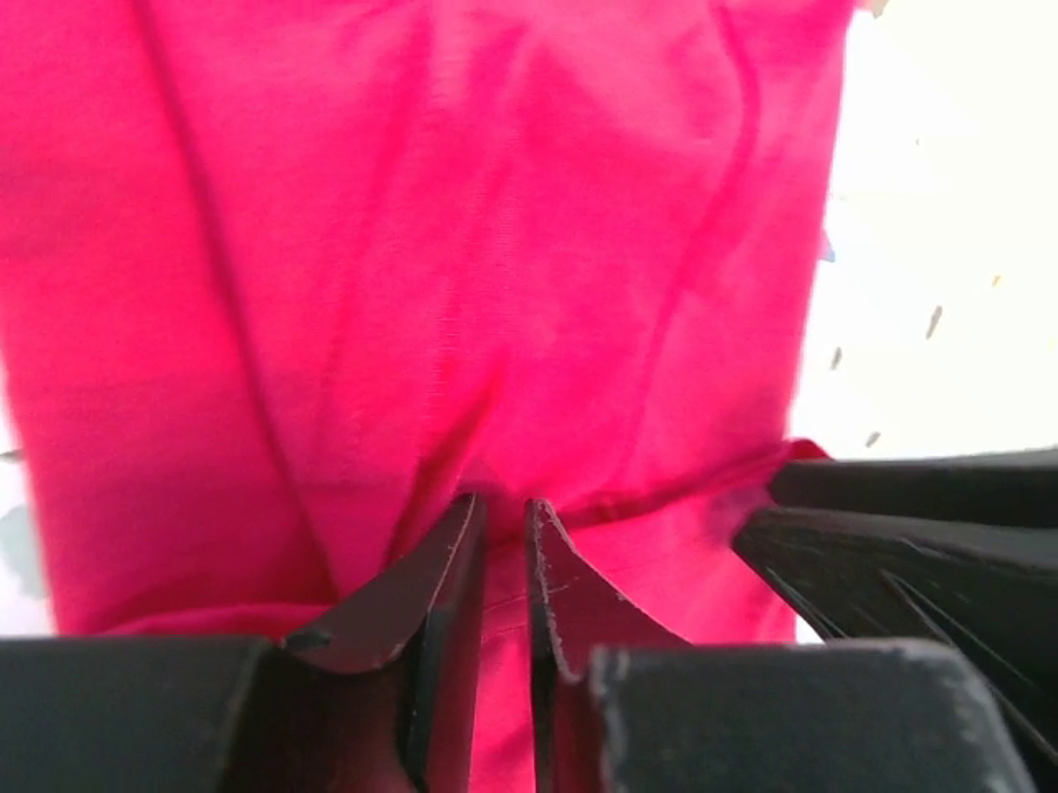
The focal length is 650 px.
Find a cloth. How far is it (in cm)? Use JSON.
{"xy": [357, 263], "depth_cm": 12.6}
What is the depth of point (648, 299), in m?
0.17
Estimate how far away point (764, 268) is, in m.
0.19
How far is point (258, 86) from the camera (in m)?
0.11
